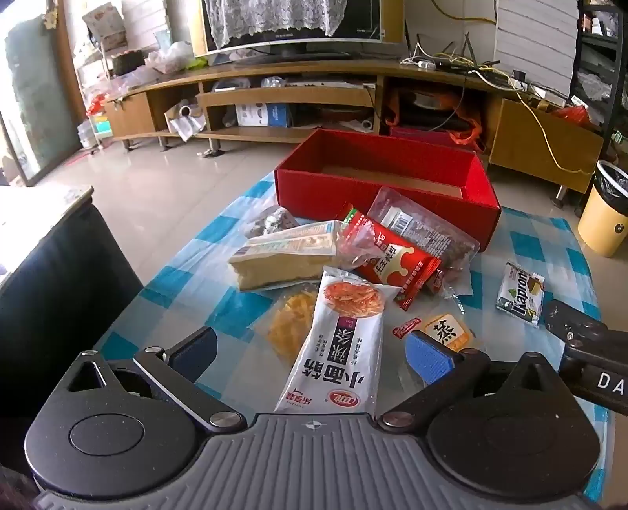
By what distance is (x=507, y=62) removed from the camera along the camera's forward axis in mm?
789

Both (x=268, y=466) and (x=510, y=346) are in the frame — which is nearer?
(x=268, y=466)

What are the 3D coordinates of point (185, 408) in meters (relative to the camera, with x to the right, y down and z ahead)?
(-0.032, 0.036, 0.062)

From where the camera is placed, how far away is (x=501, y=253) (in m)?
0.337

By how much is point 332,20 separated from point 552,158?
0.915 metres

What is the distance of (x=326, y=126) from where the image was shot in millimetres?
1046

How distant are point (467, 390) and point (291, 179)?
329 millimetres

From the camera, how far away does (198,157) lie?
121.9 centimetres

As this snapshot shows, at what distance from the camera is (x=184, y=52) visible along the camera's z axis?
1.073m

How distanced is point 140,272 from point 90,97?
1.636m

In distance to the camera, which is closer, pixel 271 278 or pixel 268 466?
pixel 268 466

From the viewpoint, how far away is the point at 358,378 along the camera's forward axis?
20.2 cm

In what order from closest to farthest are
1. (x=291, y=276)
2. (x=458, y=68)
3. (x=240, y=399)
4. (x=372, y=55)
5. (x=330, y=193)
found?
(x=240, y=399) → (x=291, y=276) → (x=330, y=193) → (x=458, y=68) → (x=372, y=55)

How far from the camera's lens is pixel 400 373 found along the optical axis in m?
0.239

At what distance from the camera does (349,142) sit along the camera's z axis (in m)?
0.476

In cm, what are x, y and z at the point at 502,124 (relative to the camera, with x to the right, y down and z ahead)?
(59.7, -44.5, 71.3)

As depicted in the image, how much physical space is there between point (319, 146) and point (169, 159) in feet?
3.586

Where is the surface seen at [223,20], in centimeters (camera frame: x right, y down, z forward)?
(-38.1, -102.9, 87.2)

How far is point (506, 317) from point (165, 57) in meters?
1.632

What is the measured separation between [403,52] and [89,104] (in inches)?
78.21

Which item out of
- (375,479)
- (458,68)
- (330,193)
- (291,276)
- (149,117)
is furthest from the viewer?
(149,117)

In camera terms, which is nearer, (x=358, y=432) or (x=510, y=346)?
(x=358, y=432)

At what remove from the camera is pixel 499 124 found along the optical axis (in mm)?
718
